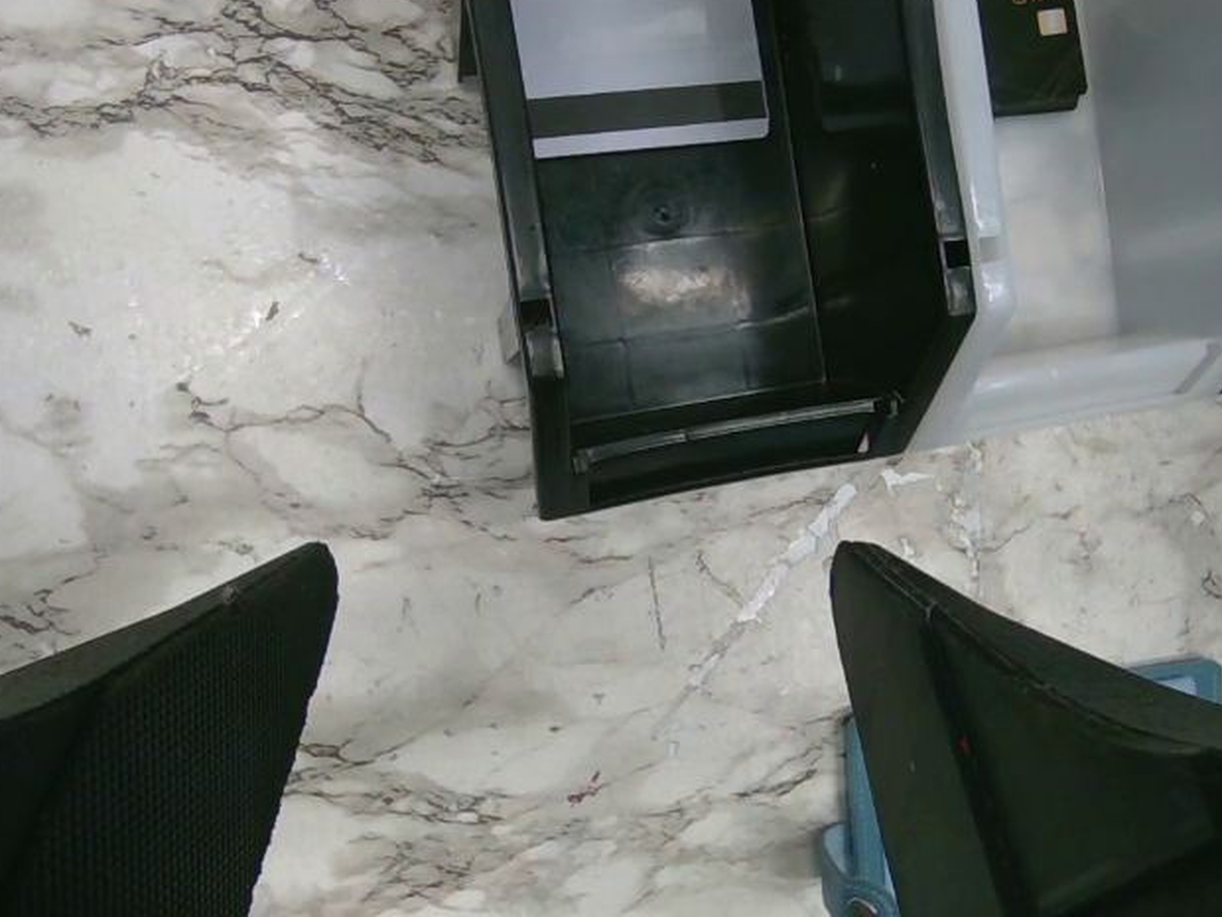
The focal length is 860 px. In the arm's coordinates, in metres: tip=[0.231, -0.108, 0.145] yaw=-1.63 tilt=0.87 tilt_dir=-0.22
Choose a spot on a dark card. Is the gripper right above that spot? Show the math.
Dark card: pixel (1031, 93)
Where the gripper would land: (531, 511)
Offset right in the picture ≈ 0.180 m
Offset up in the picture ≈ 0.145 m
Picture right, in the arm's axes = (cos(yaw), sin(yaw)) = (cos(-1.63), sin(-1.63)) = (-0.059, -0.998)
Picture up, in the arm's axes = (-sin(yaw), cos(yaw)) = (0.998, -0.059)
Move = offset right × picture right + offset up × picture up = 0.180 × (-0.059, -0.998) + 0.145 × (0.998, -0.059) = (0.134, -0.188) m
Target = tip + move = (0.231, -0.108) + (0.134, -0.188) = (0.365, -0.296) m
Length of the move = √(0.134² + (-0.188)²) = 0.231 m
Lined up (within 0.02 m)? 0.231 ≥ 0.02, so no
